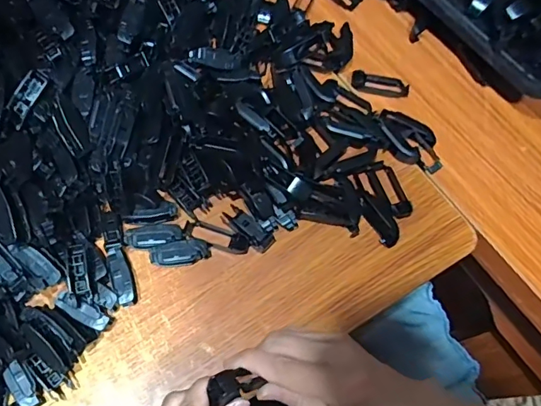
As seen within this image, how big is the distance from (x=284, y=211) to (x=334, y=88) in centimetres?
14.9

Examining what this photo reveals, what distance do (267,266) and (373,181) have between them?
0.125 meters

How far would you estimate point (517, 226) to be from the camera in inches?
17.39

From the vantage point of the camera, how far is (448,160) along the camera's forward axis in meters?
0.461

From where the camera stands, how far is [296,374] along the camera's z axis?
27.5cm

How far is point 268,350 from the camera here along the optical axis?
28.6 cm

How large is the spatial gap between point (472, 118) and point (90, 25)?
36.5cm

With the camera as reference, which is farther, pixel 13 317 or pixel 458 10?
pixel 458 10

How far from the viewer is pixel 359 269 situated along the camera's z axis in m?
0.405

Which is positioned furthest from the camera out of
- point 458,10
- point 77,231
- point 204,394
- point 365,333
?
point 365,333

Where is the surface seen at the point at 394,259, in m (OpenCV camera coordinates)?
(0.103, 0.050, 0.411)

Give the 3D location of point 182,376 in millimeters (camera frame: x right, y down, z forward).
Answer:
(-70, 137, 349)

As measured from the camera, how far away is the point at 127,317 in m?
0.363

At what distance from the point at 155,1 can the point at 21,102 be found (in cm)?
17.2

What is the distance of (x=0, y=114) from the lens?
349 mm

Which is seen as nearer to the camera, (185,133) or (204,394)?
(204,394)

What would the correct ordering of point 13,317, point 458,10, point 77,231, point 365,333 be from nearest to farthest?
point 13,317
point 77,231
point 458,10
point 365,333

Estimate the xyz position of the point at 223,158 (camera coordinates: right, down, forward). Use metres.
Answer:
(-0.042, -0.037, 0.397)

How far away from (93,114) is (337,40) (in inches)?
10.29

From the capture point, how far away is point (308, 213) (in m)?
0.406

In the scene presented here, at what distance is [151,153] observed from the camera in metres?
0.388

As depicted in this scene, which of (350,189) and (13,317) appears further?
(350,189)

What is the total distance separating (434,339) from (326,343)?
1.010ft
